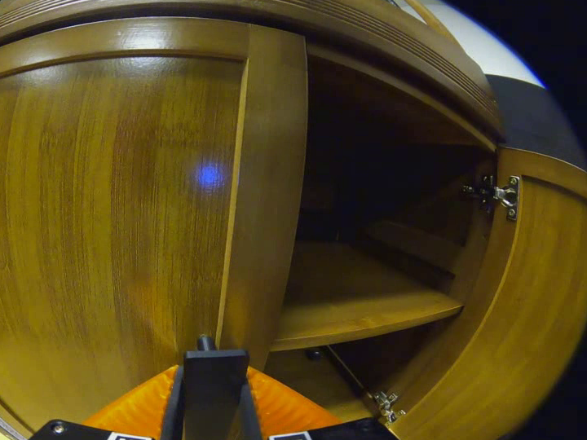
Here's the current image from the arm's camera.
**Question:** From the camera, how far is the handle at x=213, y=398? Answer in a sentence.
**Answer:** In this image, the depth of the handle at x=213, y=398 is roughly 98 millimetres.

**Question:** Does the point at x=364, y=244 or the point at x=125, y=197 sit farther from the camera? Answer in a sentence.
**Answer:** Of the point at x=364, y=244 and the point at x=125, y=197, the one with the larger depth is the point at x=364, y=244.

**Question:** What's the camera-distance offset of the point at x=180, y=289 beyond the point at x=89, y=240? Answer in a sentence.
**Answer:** Compared with the point at x=89, y=240, the point at x=180, y=289 is farther from the lens by 25 millimetres.

